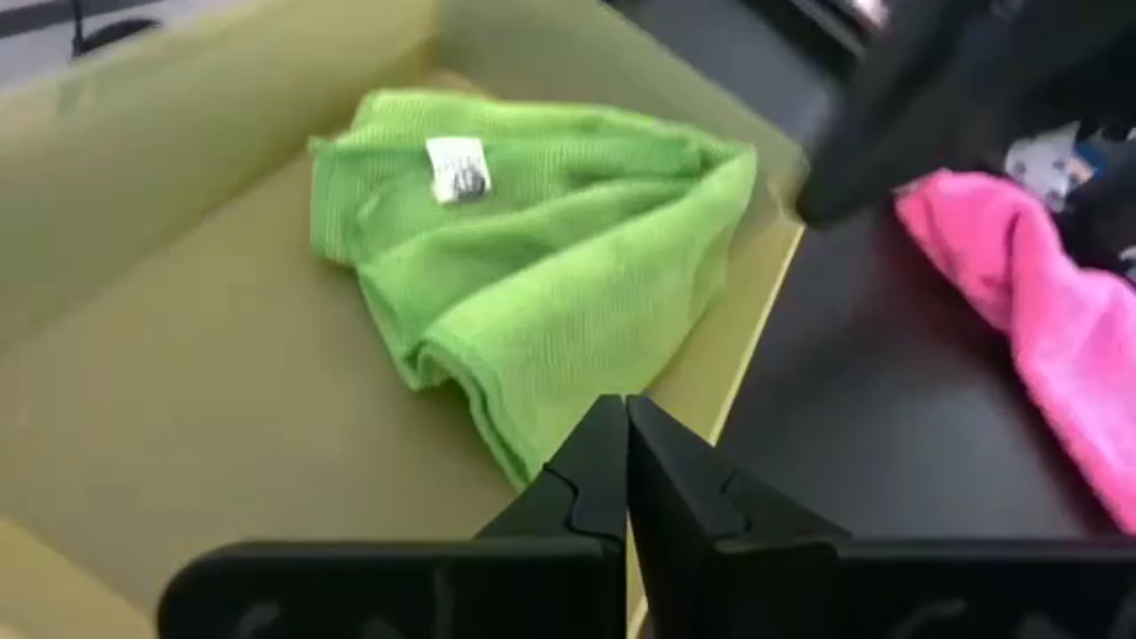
estimated width of the small white tag: 0.020m
Euclidean the small white tag at (458, 169)–the green towel at (535, 240): 0.043m
depth reading for the green towel: 0.212m
camera depth of the small white tag: 0.222m
